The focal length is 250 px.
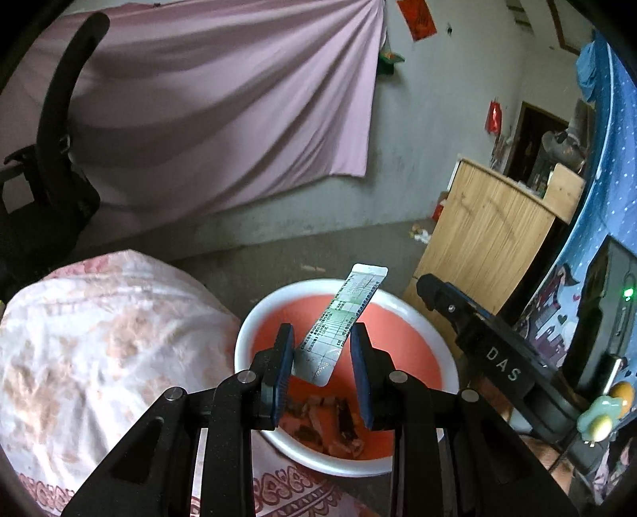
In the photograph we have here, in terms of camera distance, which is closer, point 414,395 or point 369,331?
point 414,395

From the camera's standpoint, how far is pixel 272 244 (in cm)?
131.9

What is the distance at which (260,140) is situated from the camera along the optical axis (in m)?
0.899

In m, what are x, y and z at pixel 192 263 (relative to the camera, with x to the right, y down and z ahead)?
(-0.619, -0.025, 1.072)

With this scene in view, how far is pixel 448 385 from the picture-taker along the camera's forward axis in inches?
10.06

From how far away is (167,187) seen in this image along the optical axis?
31.03 inches

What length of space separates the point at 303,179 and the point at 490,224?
2.854 ft

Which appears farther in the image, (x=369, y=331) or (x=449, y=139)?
(x=449, y=139)

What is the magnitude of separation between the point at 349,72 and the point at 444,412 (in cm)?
127.3

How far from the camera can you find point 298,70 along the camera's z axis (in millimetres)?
793

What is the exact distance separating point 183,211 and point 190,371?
90.0 centimetres

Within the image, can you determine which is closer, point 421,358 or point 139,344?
point 139,344

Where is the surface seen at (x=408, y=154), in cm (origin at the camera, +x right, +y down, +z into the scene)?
(62.6, -80.2, 151.9)

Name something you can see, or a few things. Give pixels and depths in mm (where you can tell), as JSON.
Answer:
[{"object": "white printed sachet wrapper", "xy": [342, 322], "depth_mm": 124}, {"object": "pink floral cloth", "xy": [100, 350]}]

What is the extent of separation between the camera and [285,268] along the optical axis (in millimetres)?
1188

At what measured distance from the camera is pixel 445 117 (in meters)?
1.489

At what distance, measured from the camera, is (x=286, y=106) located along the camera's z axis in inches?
33.84

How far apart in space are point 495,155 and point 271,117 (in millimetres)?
3167
